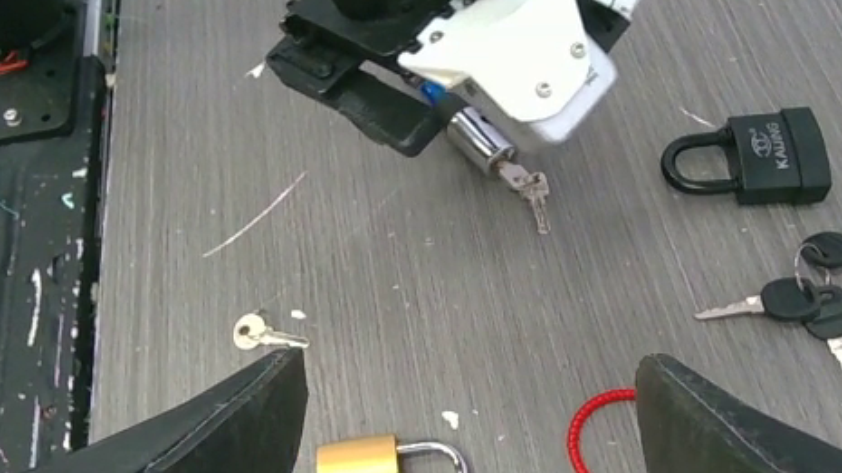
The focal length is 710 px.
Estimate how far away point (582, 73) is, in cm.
25.4
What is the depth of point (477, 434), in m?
0.361
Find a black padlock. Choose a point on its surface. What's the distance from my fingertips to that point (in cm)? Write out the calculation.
Where the fingertips would meet: at (468, 367), depth ≈ 14.9 cm
Black padlock: at (775, 151), depth ≈ 39.7 cm
Ahead = object depth − fingertip depth = 39.7 − 14.9 = 24.8 cm
Right of the fingertips ≈ 16.8 cm
Down from the fingertips ≈ -9.1 cm
Total distance = √(ahead² + right² + down²) = √(24.8² + 16.8² + (-9.1)²) = 31.3 cm
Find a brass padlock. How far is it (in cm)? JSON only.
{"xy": [357, 472], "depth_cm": 33.7}
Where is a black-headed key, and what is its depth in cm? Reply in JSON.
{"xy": [833, 327], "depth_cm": 36.7}
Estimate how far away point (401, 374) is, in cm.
37.8
